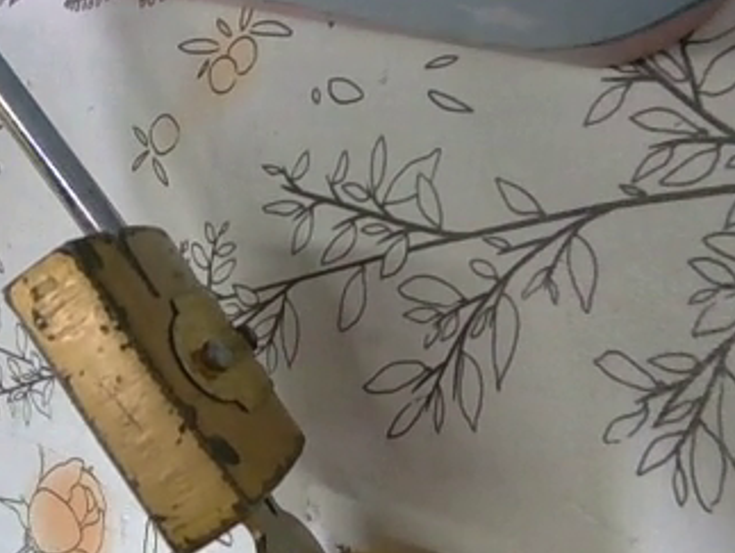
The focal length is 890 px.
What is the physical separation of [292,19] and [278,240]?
0.027m

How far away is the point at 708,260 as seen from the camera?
0.254 ft

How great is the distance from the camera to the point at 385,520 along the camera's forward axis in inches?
3.75

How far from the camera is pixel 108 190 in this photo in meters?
0.126

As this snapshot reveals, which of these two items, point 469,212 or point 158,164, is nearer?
point 469,212

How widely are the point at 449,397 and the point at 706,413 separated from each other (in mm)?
25

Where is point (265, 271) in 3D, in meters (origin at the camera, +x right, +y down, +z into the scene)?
(-0.012, -0.001, 0.107)

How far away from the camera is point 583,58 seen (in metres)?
0.083

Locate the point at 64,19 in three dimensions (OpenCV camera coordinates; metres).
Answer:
(-0.047, -0.040, 0.135)

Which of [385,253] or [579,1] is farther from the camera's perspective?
[385,253]

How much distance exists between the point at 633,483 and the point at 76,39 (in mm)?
102

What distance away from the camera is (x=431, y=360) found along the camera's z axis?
9.3cm

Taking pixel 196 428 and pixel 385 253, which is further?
pixel 385 253

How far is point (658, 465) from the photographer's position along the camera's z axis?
7.9 centimetres

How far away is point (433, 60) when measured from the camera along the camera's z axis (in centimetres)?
9.5

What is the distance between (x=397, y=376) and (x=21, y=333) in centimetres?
7.1

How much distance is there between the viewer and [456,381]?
0.091m

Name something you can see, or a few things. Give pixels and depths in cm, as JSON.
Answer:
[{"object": "small brass-gold padlock", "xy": [155, 390], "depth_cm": 7.1}]
